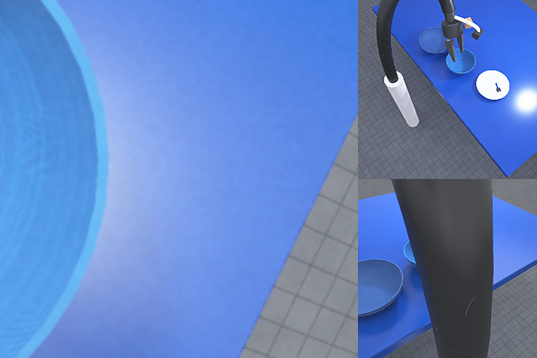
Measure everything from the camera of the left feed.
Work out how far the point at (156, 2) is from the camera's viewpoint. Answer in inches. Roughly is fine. 11 in.
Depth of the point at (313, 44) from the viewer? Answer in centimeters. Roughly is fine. 31 cm.
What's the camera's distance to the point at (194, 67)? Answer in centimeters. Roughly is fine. 30 cm.
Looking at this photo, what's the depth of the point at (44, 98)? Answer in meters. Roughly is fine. 0.25 m.
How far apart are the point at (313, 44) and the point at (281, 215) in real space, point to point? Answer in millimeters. 63 mm.
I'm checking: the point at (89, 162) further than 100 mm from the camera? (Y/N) Y.
